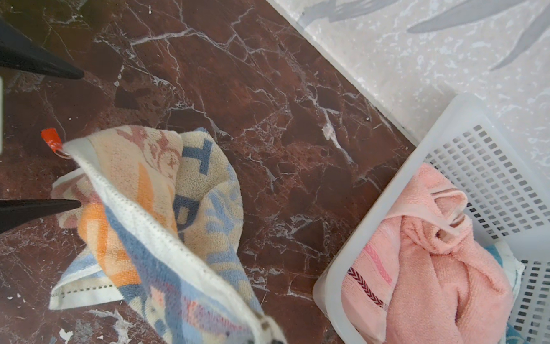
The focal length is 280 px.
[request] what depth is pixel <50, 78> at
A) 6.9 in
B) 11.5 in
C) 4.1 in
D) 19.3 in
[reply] B
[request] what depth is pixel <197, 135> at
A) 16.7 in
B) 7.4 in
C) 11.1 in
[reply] C
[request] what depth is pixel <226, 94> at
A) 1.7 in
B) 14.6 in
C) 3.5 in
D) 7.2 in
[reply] B
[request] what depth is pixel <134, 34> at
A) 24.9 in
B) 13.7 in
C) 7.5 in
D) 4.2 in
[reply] B
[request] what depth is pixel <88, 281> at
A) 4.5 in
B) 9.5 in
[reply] B
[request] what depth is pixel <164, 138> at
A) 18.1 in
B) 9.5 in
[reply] B
